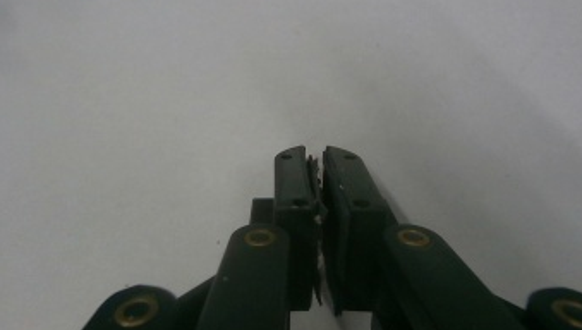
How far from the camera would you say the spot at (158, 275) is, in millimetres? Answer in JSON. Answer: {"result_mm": 110}
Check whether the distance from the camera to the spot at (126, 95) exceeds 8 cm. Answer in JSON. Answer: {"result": true}
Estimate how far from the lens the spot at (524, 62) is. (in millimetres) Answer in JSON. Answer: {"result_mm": 128}
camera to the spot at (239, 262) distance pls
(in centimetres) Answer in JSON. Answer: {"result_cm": 6}
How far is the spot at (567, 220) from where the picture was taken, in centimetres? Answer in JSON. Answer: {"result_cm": 11}
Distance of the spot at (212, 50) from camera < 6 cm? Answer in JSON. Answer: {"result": false}
